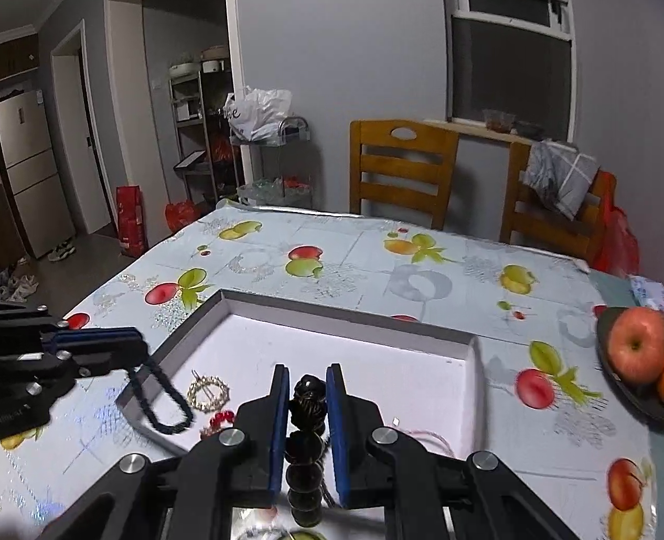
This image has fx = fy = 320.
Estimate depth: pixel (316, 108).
The camera's distance to pixel (316, 108) comes out to 49.8 in.

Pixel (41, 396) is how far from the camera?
In this image, the depth of pixel (41, 396) is roughly 3.3 in.

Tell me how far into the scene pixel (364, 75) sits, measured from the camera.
From the viewpoint of this photo, pixel (364, 75) is 43.9 in away.

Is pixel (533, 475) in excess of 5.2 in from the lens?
yes

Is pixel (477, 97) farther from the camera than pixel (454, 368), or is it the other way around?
Of pixel (477, 97) and pixel (454, 368), the more distant from the viewpoint is pixel (477, 97).

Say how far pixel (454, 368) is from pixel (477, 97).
Measured in 3D, the distance from pixel (454, 368) to pixel (477, 97) is 47.3 in.

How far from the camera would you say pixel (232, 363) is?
Pixel (232, 363) has a depth from the camera of 12.2 in.

